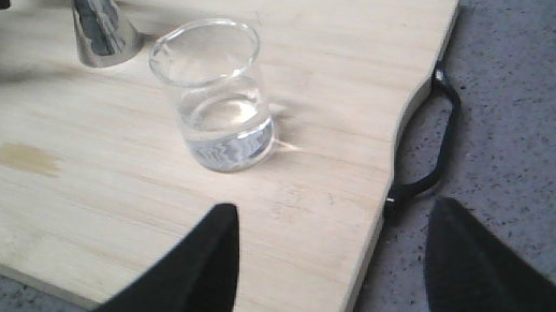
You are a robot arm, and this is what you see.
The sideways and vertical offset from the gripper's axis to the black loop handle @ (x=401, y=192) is 30 mm to the right and 59 mm down.
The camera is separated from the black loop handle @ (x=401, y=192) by 248 mm.
